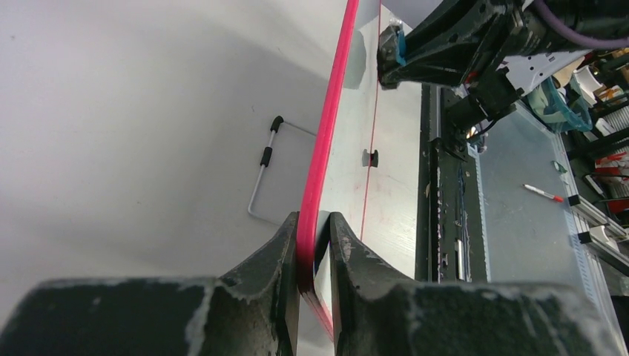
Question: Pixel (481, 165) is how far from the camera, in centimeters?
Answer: 70.1 cm

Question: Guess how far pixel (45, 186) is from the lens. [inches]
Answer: 11.1 in

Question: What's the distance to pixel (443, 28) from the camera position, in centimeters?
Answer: 29.8 cm

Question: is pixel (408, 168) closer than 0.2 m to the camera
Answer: no

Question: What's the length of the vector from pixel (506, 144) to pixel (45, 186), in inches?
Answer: 35.4 in

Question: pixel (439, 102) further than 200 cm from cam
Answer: no

